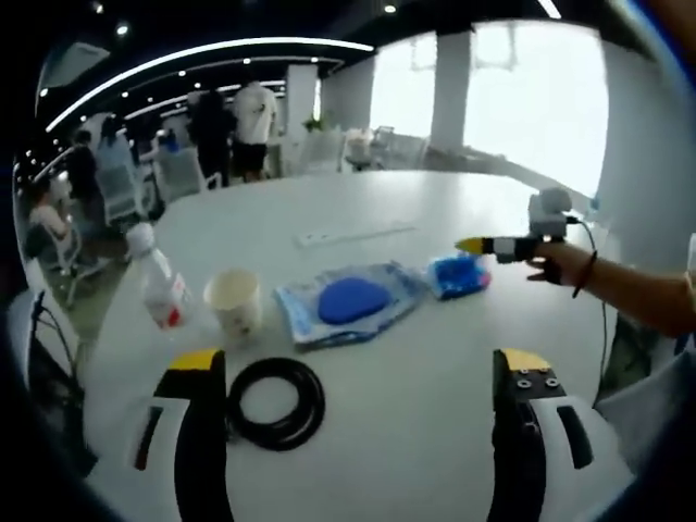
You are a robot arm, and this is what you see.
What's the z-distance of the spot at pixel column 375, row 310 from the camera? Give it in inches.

It's 12.7 in away.

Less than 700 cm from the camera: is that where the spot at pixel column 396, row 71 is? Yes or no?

Yes

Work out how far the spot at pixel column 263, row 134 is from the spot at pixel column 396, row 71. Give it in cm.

roughly 260.4 cm

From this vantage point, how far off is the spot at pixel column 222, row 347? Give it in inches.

Somewhere near 9.7 in.

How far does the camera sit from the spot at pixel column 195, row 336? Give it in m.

Depth: 0.251 m.

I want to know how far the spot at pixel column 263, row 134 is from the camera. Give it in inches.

Somewhere near 82.5 in.

